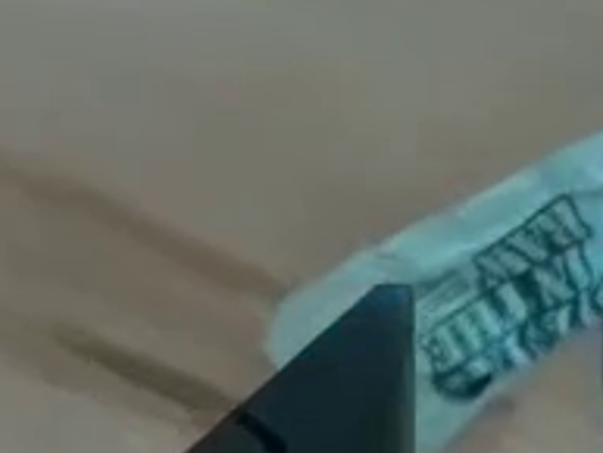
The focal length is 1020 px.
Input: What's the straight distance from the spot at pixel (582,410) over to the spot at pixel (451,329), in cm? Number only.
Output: 2.4
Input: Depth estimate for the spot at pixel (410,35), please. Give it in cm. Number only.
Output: 11.8
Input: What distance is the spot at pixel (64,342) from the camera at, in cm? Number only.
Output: 13.5
